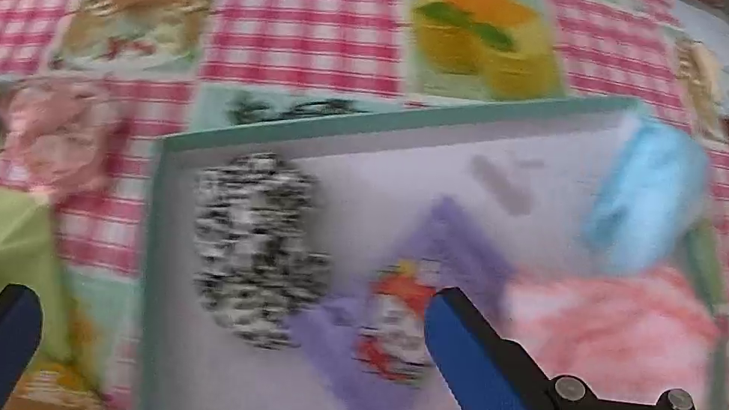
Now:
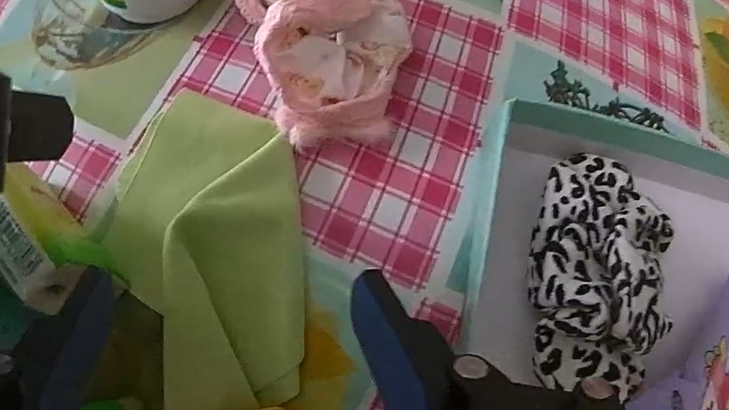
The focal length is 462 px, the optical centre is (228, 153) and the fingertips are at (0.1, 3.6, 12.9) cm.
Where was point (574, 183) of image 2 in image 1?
[208, 180]
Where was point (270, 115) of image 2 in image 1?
[35, 189]
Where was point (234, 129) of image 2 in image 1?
[16, 204]
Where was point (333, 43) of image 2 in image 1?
[57, 136]
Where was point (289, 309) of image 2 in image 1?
[53, 305]
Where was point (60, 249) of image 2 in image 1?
out of view
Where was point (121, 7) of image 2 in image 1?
out of view
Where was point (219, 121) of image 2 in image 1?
[6, 201]
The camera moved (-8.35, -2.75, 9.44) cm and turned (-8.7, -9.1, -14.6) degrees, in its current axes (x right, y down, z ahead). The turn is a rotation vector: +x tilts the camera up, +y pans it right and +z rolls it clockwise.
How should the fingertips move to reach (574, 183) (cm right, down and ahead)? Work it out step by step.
In image 1: (208, 180)
Lens distortion: too large to triangulate
Estimated depth ≈ 11.7 cm
Right of the camera ≈ 11.1 cm
Down from the camera ≈ 0.9 cm
Offset = (right, down, depth) − fingertips = (11.1, 0.9, 11.7) − (0.1, 3.6, 12.9) = (11.0, -2.7, -1.2) cm
Between the fingers? no
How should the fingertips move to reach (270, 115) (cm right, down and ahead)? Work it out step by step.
In image 1: (35, 189)
Lens distortion: too large to triangulate
Estimated depth ≈ 17.7 cm
Right of the camera = (x − centre x) × depth / focal length = (270 − 228) × 17.7 / 462 = 1.6 cm
Down from the camera = (y − centre y) × depth / focal length = (115 − 153) × 17.7 / 462 = -1.5 cm
Offset = (right, down, depth) − fingertips = (1.6, -1.5, 17.7) − (0.1, 3.6, 12.9) = (1.5, -5.1, 4.8) cm
Between the fingers? no
